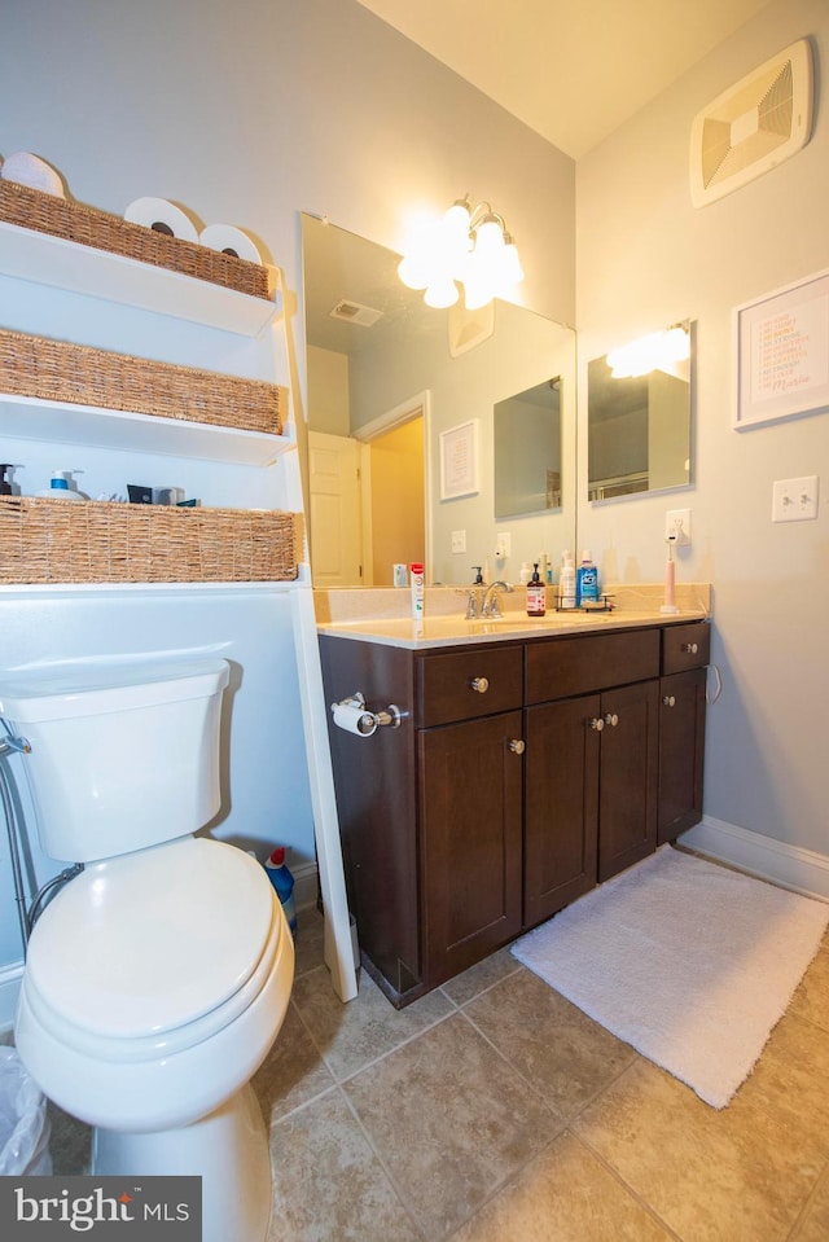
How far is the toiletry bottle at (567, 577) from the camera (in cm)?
196.1
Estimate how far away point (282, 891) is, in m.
1.347
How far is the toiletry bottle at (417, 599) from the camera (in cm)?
144.0
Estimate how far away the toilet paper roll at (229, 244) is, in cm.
123.1
